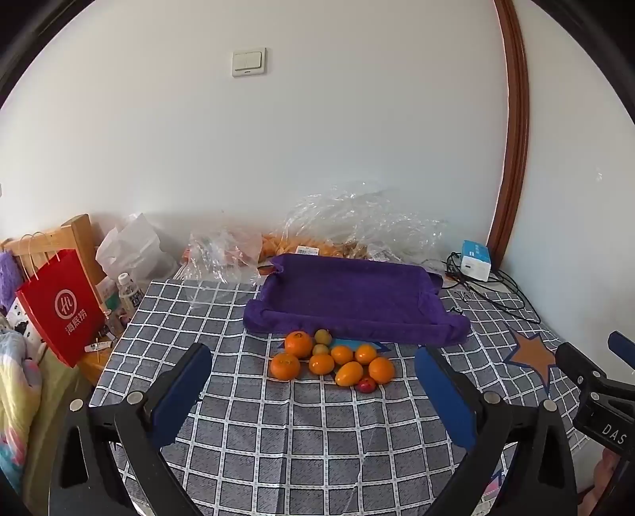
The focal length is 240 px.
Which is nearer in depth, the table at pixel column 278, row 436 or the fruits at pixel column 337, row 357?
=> the table
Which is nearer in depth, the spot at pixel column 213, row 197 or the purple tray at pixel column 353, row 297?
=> the purple tray at pixel column 353, row 297
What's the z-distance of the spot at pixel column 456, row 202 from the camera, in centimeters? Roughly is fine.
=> ~63 cm
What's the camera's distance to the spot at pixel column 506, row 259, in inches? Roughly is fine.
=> ~25 in
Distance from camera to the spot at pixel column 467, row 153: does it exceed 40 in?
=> no
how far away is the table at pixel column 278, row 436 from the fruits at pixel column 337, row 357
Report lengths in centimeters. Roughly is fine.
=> ~14 cm
